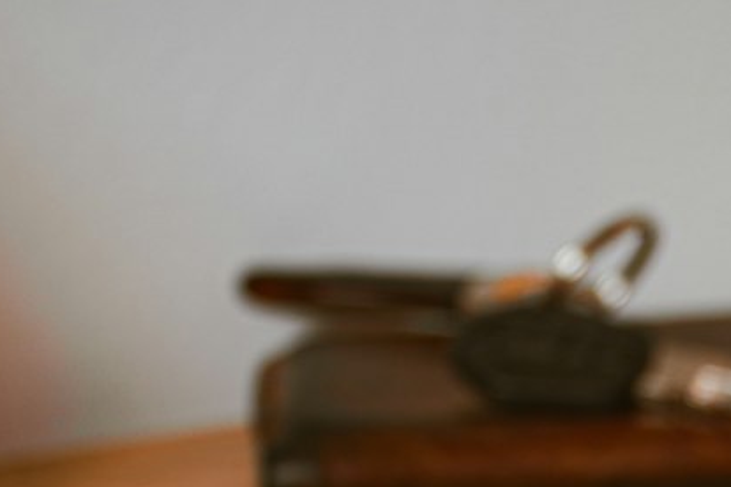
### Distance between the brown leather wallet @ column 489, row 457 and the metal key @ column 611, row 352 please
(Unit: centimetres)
2.9 centimetres

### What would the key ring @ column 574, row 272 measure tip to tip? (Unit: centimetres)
3.3 centimetres

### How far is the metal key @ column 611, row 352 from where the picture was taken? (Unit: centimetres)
54.9 centimetres

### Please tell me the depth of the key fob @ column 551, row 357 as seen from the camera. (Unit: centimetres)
54.7 centimetres

